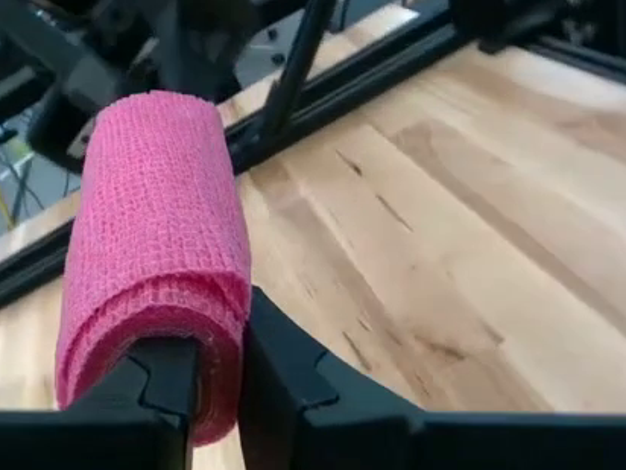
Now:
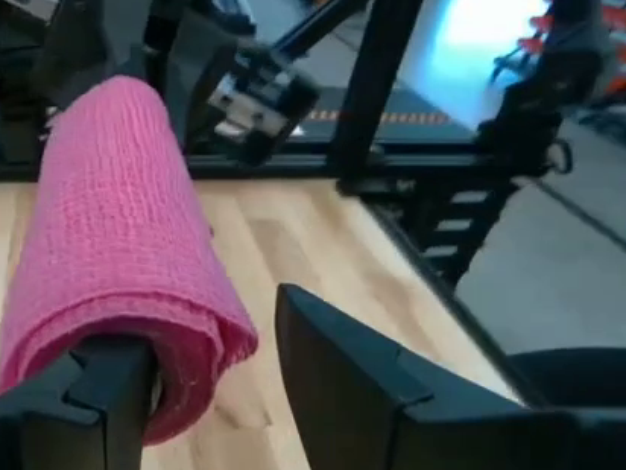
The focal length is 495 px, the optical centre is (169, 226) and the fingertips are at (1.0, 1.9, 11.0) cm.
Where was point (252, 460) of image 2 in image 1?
[495, 385]
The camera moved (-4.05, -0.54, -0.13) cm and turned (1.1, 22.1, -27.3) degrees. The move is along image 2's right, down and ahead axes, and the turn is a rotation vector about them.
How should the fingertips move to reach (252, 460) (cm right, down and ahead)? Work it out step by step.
Match in image 1: (495, 385)
Lens distortion: small
Corrected for the turn = (495, 385) rotated by (-1.1, -22.1, 27.3) degrees = (182, 450)
Shift in x = 182 - 252 = -70 px
Pixels from centre = 182 - 169 = 13 px
Depth = (focal length · move right - pixels from centre · move ahead) / shift = (495 · (-4.05) - 13 · (-0.13)) / (-70) = (-2004.75 - (-1.69)) / (-70) = -2003.06 / (-70) = 28.6 cm
Right of the camera = (x - centre x) · depth / focal length = (252 - 169) · 28.6 / 495 = 4.8 cm
Down from the camera = (y - centre y) · depth / focal length = (460 - 226) · 28.6 / 495 = 13.5 cm
From the fingertips = (right, down, depth) - fingertips = (4.8, 13.5, 28.6) - (1.0, 1.9, 11.0) = (3.8, 11.6, 17.6) cm
If I closed now, would that point be between the fingertips? no
